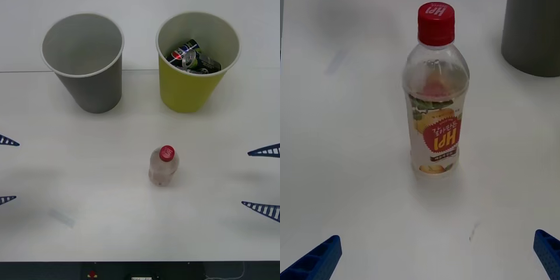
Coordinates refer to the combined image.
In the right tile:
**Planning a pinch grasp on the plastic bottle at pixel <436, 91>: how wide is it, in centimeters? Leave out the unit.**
6.1

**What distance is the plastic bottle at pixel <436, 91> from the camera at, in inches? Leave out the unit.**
9.3

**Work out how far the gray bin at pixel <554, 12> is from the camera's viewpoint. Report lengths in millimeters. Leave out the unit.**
387

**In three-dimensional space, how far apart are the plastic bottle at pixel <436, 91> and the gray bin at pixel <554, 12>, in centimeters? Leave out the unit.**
28.5

